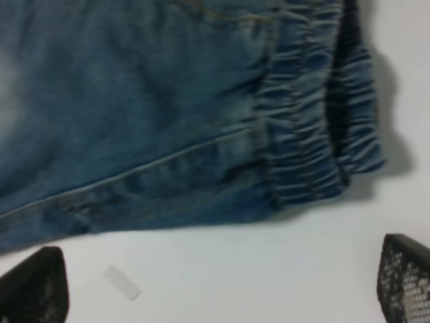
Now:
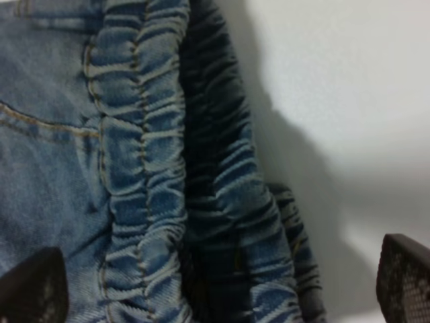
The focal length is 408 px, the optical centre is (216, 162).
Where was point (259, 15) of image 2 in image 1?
out of view
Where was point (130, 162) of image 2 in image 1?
[294, 37]
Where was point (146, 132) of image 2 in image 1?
[313, 21]
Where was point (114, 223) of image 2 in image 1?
[270, 73]
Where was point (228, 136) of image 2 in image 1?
[352, 44]
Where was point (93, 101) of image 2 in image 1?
out of view
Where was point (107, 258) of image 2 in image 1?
[263, 91]
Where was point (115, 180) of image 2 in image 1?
[279, 47]
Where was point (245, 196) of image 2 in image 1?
[364, 73]
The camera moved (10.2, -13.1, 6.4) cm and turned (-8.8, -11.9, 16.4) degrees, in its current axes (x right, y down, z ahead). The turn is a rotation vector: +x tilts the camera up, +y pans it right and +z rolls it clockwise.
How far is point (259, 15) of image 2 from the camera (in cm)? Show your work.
In image 1: out of view, so can't triangulate
Depth by eye ≈ 17.1 cm
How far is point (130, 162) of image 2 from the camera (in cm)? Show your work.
In image 1: (294, 37)
Lens distortion: small
Without the rotation = (294, 37) rotated by (8.8, 11.9, -16.4) degrees = (340, -77)
Disparity in y = -77 - 162 = -239 px
Pixels from centre = -77 - 162 = -239 px
Depth = (focal length × move down - pixels from centre × move ahead) / disparity = (408 × (-13.1) - (-239) × 6.4) / (-239) = (-5344.8 - (-1529.6)) / (-239) = -3815.2 / (-239) = 16.0 cm
